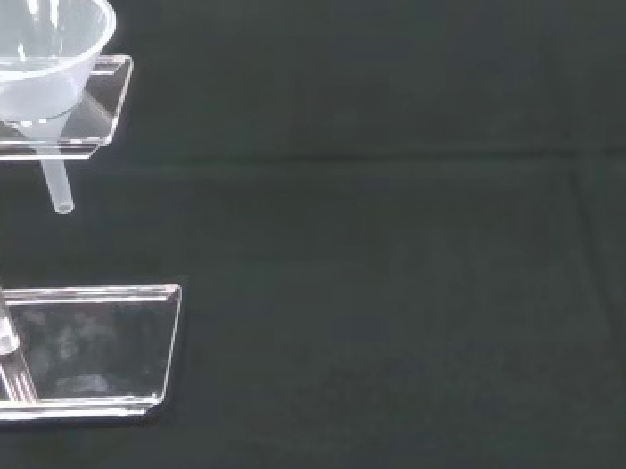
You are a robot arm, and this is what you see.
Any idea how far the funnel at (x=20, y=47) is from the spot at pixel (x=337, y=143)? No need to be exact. The direct distance between the funnel at (x=20, y=47) and the spot at pixel (x=337, y=143) works out to 310 millimeters.
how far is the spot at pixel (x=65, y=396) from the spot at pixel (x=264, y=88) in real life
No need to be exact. Measured point to point, the spot at pixel (x=264, y=88) and the spot at pixel (x=65, y=396) are 331 millimeters apart.
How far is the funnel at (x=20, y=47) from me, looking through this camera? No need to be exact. The funnel at (x=20, y=47) lies at roughly 558 millimeters from the camera.
